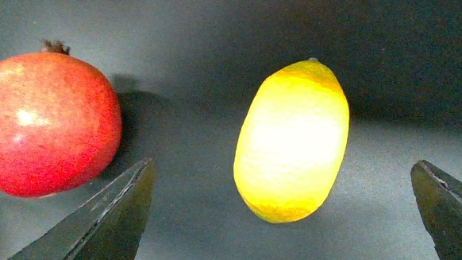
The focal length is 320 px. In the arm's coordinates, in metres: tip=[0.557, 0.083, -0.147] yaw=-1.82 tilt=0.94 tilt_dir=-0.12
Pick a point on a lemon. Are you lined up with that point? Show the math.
Lemon: pixel (292, 141)
Spot straight below the gripper: (286, 186)
Error right in the image ≈ 0.004 m
Error up in the image ≈ 0.018 m
Image right, in the arm's axes = (cos(yaw), sin(yaw)) = (cos(-1.82), sin(-1.82)) = (-0.247, -0.969)
Image up, in the arm's axes = (-sin(yaw), cos(yaw)) = (0.969, -0.247)
Move = error right × image right + error up × image up = 0.004 × (-0.247, -0.969) + 0.018 × (0.969, -0.247) = (0.016, -0.008) m
New position = tip + move = (0.557, 0.083) + (0.016, -0.008) = (0.573, 0.075) m
Distance to move = √(0.016² + (-0.008)²) = 0.018 m
Lined up (within 0.02 m)? 0.018 < 0.02, so yes
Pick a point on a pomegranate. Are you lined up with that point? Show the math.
Pomegranate: pixel (51, 124)
Spot straight below the gripper: (286, 186)
Error right in the image ≈ -0.108 m
Error up in the image ≈ 0.027 m
Image right, in the arm's axes = (cos(yaw), sin(yaw)) = (cos(-1.82), sin(-1.82)) = (-0.247, -0.969)
Image up, in the arm's axes = (-sin(yaw), cos(yaw)) = (0.969, -0.247)
Move = error right × image right + error up × image up = -0.108 × (-0.247, -0.969) + 0.027 × (0.969, -0.247) = (0.053, 0.098) m
New position = tip + move = (0.557, 0.083) + (0.053, 0.098) = (0.610, 0.181) m
Distance to move = √(0.053² + 0.098²) = 0.111 m
Lined up (within 0.02 m)? 0.111 ≥ 0.02, so no
